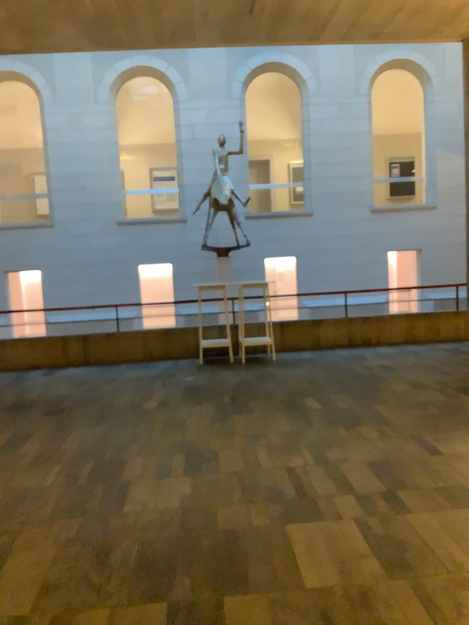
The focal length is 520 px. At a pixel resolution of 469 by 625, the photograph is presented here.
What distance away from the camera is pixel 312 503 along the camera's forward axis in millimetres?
3246

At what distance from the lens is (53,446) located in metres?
4.43

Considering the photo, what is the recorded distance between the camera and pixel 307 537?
9.36 ft

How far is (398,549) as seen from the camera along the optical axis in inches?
107

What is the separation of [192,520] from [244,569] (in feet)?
1.88

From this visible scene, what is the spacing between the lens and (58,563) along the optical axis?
2713 mm

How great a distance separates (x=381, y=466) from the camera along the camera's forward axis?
12.3 ft

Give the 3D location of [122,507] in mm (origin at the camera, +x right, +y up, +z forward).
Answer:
(-700, -1271, 3289)

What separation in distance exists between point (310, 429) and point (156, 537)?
1.97 meters

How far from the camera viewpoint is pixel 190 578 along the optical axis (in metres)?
2.55

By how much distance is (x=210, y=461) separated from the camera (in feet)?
13.0

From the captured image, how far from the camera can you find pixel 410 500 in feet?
10.6

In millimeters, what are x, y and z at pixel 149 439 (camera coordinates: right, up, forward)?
(-725, -1149, 4492)

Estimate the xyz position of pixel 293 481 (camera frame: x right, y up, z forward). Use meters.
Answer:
(0.41, -1.20, 3.57)
